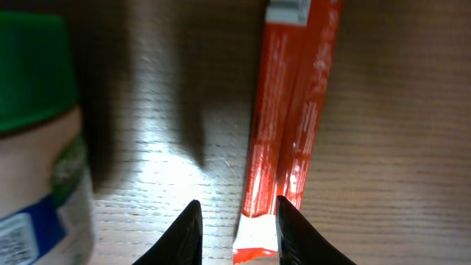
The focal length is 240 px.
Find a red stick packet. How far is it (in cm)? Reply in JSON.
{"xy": [302, 24], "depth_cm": 8.1}
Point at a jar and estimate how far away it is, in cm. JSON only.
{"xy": [46, 227], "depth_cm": 6.1}
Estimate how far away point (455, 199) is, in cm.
13.4
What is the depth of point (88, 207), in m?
0.080
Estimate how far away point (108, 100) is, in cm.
9.5
